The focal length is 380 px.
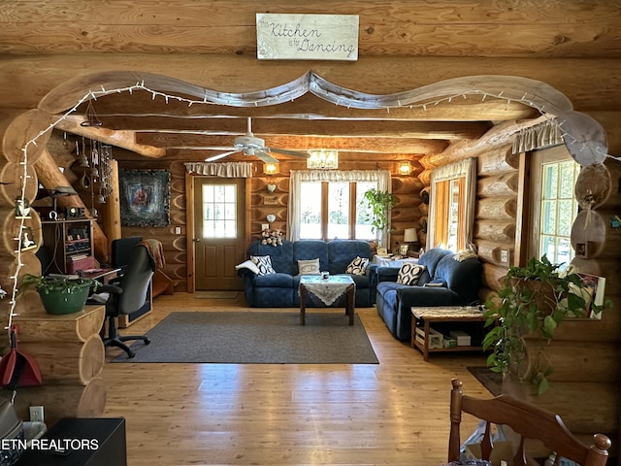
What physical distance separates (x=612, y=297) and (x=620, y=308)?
69 mm

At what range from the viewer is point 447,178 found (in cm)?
557

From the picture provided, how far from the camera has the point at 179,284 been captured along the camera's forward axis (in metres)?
6.87

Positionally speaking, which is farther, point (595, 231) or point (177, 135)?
point (177, 135)

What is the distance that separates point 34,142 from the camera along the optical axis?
2.04m

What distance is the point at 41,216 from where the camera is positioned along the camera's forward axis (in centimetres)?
421

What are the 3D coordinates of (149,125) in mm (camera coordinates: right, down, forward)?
(-1883, -1257, 4422)

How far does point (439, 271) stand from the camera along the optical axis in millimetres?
4906

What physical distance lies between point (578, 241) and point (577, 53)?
97 cm

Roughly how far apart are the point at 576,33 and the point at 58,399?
10.9ft

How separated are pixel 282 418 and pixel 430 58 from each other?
2.52 metres

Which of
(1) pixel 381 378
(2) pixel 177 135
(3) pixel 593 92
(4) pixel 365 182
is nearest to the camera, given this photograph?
(3) pixel 593 92

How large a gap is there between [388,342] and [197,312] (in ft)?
9.28

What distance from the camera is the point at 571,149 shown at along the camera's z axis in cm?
210

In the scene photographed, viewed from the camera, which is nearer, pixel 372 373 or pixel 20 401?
pixel 20 401

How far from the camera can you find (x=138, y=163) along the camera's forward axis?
668 cm

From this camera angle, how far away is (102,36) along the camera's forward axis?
1.89 metres

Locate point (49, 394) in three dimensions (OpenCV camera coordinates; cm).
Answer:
(-143, 89, 207)

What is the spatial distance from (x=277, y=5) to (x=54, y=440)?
2.36m

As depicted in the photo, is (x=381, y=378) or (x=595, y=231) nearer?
(x=595, y=231)

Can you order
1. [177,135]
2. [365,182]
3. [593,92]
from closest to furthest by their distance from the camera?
[593,92], [177,135], [365,182]

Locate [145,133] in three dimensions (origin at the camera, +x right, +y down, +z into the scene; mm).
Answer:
(-2403, -1444, 5477)

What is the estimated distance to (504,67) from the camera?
193cm
